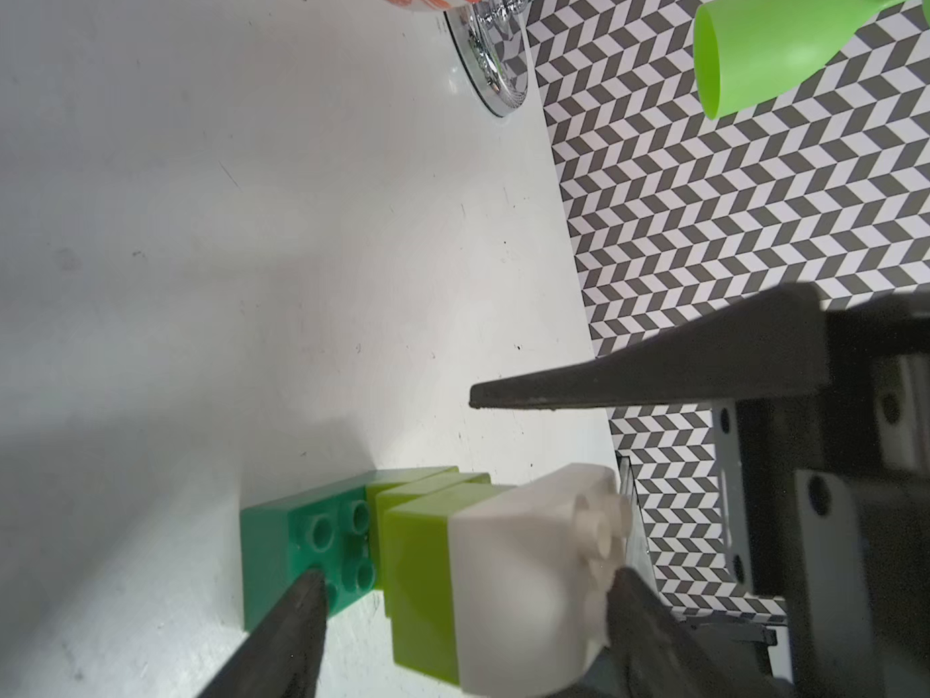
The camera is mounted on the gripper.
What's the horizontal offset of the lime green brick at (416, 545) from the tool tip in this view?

0.007 metres left.

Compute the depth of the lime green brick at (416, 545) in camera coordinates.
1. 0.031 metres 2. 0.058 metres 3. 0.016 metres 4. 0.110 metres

4. 0.110 metres

